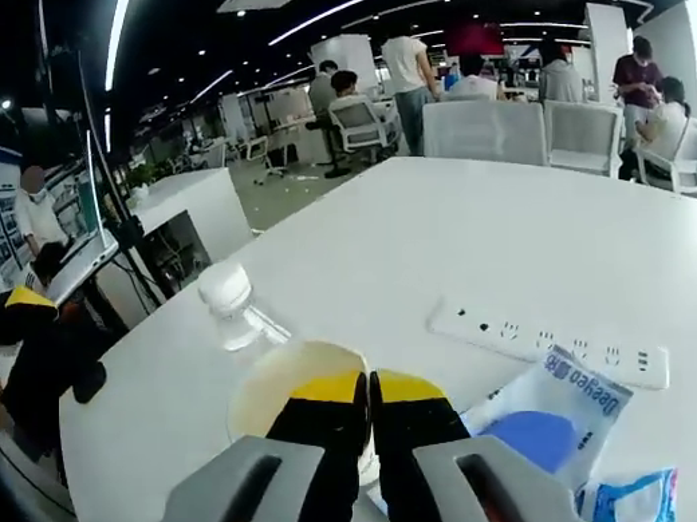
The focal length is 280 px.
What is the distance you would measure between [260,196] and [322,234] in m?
3.505

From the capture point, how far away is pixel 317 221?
0.634 metres

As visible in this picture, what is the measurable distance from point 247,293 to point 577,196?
0.657 metres

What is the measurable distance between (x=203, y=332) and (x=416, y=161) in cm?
79.2

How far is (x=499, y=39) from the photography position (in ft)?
6.076

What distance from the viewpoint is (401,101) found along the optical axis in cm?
194.9

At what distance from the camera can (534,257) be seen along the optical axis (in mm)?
355

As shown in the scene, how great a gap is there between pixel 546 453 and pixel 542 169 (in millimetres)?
725

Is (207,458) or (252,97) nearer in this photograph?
(207,458)

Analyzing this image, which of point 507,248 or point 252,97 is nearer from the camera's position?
point 507,248

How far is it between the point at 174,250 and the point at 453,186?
93.97 inches

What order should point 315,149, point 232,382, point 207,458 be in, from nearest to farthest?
point 207,458, point 232,382, point 315,149

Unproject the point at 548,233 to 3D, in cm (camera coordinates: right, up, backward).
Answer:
(33.7, 4.2, -39.2)

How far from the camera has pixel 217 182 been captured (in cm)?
174.9

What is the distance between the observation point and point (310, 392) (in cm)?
9.5

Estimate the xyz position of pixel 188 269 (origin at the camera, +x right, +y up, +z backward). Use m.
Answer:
(-1.420, -0.093, -2.237)

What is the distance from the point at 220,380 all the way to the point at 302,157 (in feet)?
15.343

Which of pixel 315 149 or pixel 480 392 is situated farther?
pixel 315 149

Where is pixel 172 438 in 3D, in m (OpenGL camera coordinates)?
(-0.211, -0.214, -0.240)

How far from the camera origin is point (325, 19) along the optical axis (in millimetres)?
3794

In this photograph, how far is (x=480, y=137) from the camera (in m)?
0.848

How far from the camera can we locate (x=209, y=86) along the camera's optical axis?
181.93 inches

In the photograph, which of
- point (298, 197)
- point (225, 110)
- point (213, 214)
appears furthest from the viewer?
point (225, 110)
